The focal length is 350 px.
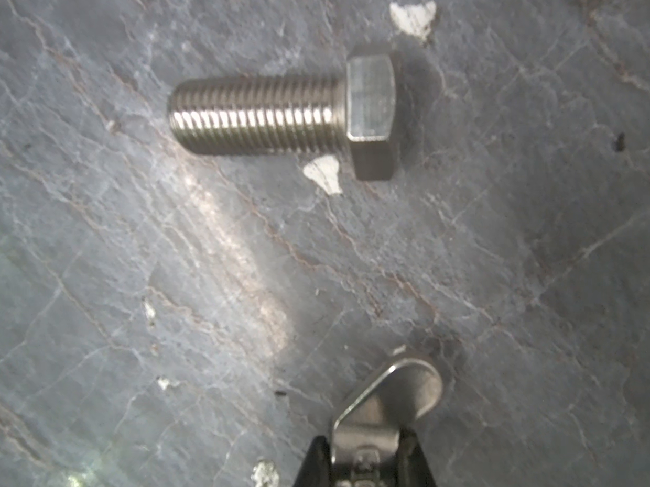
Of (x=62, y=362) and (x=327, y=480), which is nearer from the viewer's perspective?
(x=327, y=480)

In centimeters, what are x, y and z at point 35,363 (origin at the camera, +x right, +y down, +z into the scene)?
(-8.0, 3.2, 10.9)

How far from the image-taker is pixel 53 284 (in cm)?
10.5

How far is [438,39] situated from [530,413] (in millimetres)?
96

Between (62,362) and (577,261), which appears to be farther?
(62,362)

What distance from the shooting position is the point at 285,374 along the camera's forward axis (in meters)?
0.10

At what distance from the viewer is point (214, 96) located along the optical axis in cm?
8.3

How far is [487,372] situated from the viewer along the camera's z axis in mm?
92

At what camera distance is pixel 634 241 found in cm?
8.4

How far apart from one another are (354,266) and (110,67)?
0.253ft

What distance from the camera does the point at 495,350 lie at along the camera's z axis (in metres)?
0.09

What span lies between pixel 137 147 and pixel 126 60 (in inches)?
0.78

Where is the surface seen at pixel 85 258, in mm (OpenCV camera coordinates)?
(-63, 4, 103)

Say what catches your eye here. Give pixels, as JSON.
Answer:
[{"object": "wing nut", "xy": [394, 392]}]

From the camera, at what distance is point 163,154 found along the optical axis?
0.319 ft

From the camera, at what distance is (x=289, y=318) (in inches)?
3.85

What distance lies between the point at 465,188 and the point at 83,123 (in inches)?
3.89
